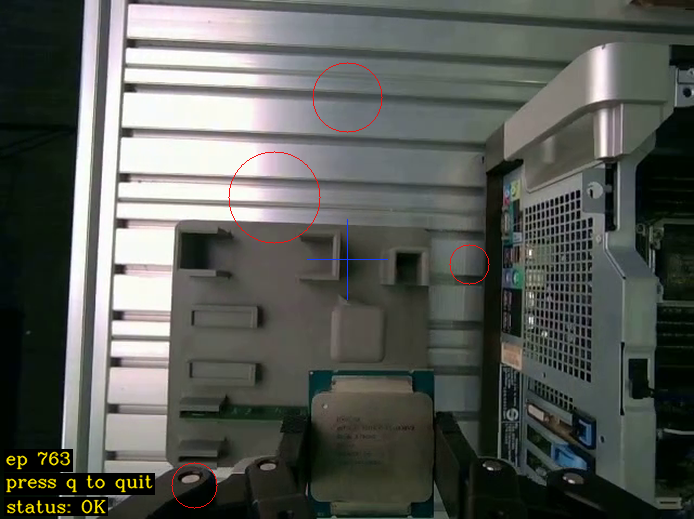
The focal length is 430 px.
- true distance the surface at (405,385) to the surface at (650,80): 19.7 centimeters
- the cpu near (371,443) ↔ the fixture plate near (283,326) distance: 22.6 centimeters
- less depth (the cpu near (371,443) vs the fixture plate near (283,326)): the cpu
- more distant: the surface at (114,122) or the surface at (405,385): the surface at (114,122)
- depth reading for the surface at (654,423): 20.8 centimeters
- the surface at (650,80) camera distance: 21.3 centimeters
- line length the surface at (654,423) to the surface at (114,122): 43.9 centimeters
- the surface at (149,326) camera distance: 36.9 centimeters
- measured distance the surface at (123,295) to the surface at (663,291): 46.3 centimeters
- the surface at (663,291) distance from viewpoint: 36.2 centimeters
